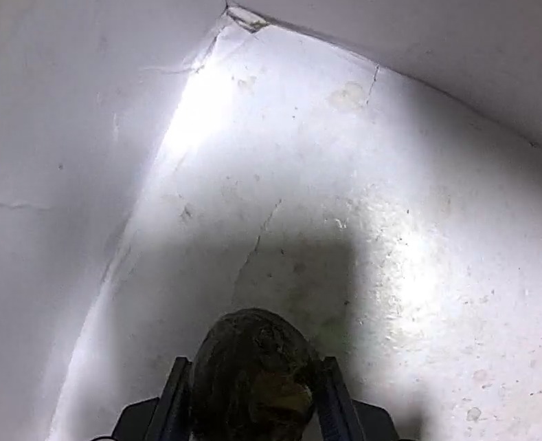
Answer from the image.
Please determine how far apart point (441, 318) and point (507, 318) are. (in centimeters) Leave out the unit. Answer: 2.6
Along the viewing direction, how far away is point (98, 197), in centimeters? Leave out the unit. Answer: 12.6
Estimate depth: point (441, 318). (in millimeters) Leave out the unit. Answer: 131
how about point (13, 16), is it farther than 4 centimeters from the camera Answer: yes
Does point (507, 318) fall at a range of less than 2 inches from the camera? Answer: no
